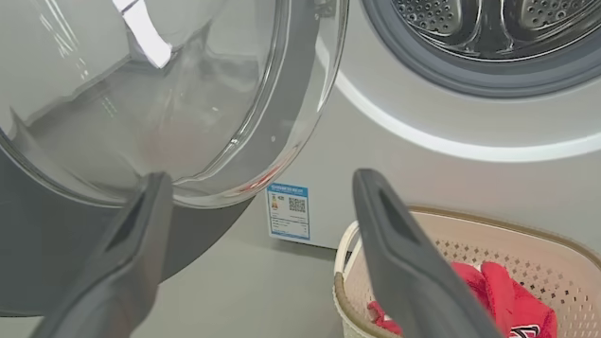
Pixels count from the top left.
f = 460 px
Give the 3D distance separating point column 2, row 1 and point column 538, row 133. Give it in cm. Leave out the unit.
54
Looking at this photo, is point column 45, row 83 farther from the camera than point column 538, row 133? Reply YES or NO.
NO
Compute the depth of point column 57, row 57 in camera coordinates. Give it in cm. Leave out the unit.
24
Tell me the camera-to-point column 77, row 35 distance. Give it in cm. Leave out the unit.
24
